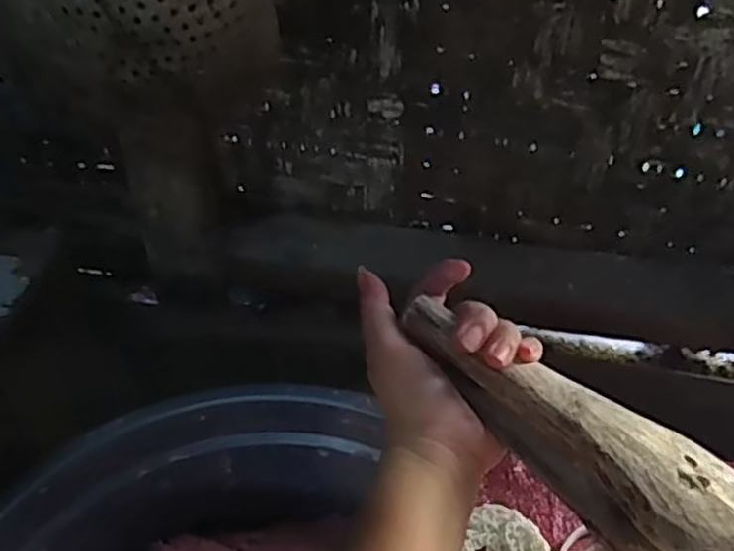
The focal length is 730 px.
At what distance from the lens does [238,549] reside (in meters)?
0.551

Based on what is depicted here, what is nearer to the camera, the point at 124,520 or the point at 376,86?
the point at 124,520

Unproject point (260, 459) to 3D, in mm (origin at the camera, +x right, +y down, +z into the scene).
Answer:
(-82, 143, 554)

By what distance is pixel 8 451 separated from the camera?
470mm

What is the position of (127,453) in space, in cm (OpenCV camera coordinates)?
(-17.0, 12.7, 51.0)

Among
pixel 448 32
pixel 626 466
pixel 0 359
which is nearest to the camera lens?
pixel 626 466

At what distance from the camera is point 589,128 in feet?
2.106

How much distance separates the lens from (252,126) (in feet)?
2.307

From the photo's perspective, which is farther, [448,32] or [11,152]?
[11,152]

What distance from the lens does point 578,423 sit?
1.157 ft

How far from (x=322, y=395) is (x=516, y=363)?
0.635 ft

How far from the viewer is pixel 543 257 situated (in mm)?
684

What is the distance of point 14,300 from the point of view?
1.635ft

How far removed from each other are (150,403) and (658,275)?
46.1 centimetres

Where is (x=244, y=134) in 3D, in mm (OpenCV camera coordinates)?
(-115, -130, 708)

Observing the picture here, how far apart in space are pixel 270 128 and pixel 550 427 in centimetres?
44.2

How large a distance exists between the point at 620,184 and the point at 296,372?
1.094 ft

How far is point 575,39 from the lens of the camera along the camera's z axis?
1.974 ft

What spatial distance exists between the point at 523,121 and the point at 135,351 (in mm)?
377

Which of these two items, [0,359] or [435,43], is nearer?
[0,359]

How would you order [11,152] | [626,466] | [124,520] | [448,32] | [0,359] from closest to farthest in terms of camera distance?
[626,466] < [0,359] < [124,520] < [448,32] < [11,152]

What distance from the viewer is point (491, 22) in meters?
0.609

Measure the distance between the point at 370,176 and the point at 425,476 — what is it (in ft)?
1.369
